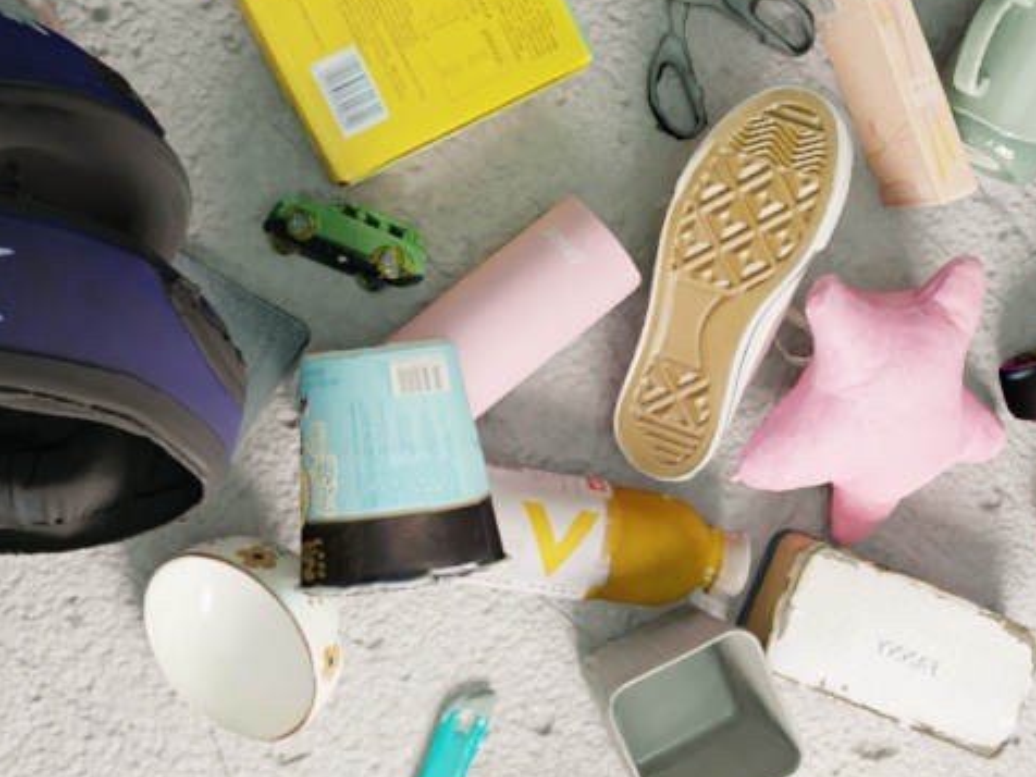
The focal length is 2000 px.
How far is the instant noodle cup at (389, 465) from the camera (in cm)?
101.6
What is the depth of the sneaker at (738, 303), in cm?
113.5
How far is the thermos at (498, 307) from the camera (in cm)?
110.7
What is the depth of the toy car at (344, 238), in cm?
109.4
